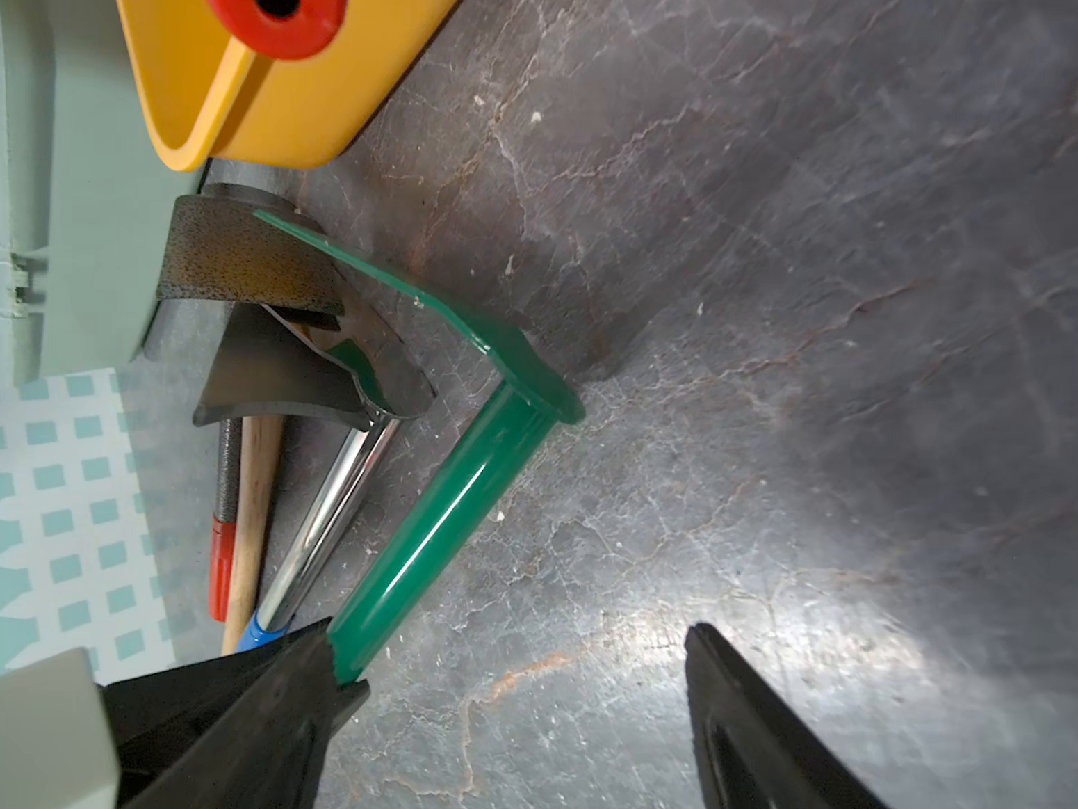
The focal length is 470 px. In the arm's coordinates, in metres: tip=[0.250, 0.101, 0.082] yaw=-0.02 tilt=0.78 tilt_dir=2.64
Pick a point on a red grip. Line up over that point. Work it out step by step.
Red grip: pixel (222, 529)
Where the gripper would land: (662, 549)
Gap right in the image ≈ -0.339 m
Gap up in the image ≈ -0.075 m, after correcting for the viewing angle (in raw pixels, the point is above the landing spot)
Image right, in the arm's axes = (cos(yaw), sin(yaw)) = (cos(-0.02), sin(-0.02)) = (1.000, -0.020)
Image up, in the arm's axes = (-sin(yaw), cos(yaw)) = (0.020, 1.000)
Move = gap right × image right + gap up × image up = -0.339 × (1.000, -0.020) + (-0.075) × (0.020, 1.000) = (-0.341, -0.068) m
Goal = tip + move = (0.250, 0.101) + (-0.341, -0.068) = (-0.091, 0.033) m
Distance to move = √((-0.341)² + (-0.068)²) = 0.348 m
Lined up before moving (within 0.02 m)? 0.348 ≥ 0.02, so no
